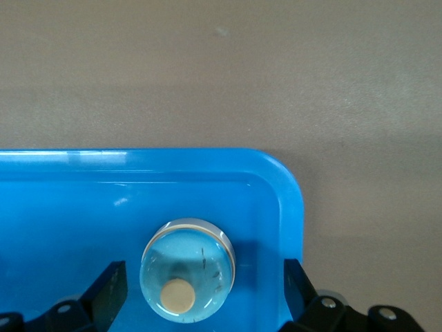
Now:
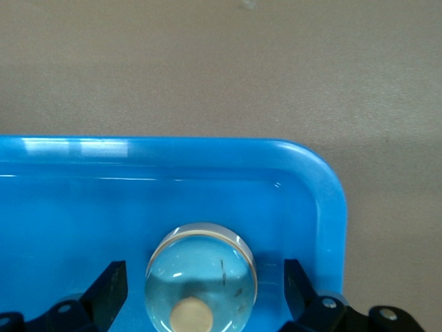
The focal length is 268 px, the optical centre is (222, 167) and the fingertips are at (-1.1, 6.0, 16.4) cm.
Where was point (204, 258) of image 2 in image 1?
[189, 247]
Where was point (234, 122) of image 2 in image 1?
[213, 132]
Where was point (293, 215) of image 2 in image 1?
[263, 210]
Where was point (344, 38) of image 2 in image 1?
[303, 59]
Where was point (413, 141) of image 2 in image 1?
[364, 145]
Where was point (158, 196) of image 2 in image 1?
[151, 196]
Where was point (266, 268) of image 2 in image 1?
[243, 255]
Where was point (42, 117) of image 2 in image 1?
[49, 131]
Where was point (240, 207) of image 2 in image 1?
[219, 204]
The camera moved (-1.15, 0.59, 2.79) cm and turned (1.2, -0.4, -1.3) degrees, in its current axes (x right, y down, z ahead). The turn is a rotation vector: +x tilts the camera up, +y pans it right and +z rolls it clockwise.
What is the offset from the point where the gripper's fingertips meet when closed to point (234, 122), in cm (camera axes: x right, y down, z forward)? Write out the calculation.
Match in image 1: (213, 132)
Lens distortion: small
Without the rotation = (213, 132) rotated by (-1.2, 0.4, 1.3) degrees = (216, 138)
Shift in x = 216 - 234 = -18 px
Pixels from centre = 216 - 222 = -6 px
Depth = (focal length · move right - pixels from centre · move ahead) / shift = (268 · (-1.15) - (-6) · 2.79) / (-18) = (-308.2 - (-16.74)) / (-18) = -291.46 / (-18) = 16.2 cm
Right of the camera = (x - centre x) · depth / focal length = (234 - 222) · 16.2 / 268 = 0.7 cm
Down from the camera = (y - centre y) · depth / focal length = (122 - 167) · 16.2 / 268 = -2.7 cm
Offset = (right, down, depth) - fingertips = (0.7, -2.7, 16.2) - (-1.1, 6.0, 16.4) = (1.8, -8.7, -0.2) cm
If I closed now, would that point be between the fingertips? no
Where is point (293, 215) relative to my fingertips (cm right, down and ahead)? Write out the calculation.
Match in image 1: (263, 210)
Lens distortion: small
Without the rotation = (263, 210) rotated by (-1.2, 0.4, 1.3) degrees = (264, 217)
Shift in x = 264 - 293 = -29 px
Pixels from centre = 264 - 222 = 42 px
Depth = (focal length · move right - pixels from centre · move ahead) / shift = (268 · (-1.15) - 42 · 2.79) / (-29) = (-308.2 - 117.18) / (-29) = -425.38 / (-29) = 14.7 cm
Right of the camera = (x - centre x) · depth / focal length = (293 - 222) · 14.7 / 268 = 3.9 cm
Down from the camera = (y - centre y) · depth / focal length = (215 - 167) · 14.7 / 268 = 2.6 cm
Offset = (right, down, depth) - fingertips = (3.9, 2.6, 14.7) - (-1.1, 6.0, 16.4) = (5.0, -3.4, -1.7) cm
If I closed now, would that point be between the fingertips? no
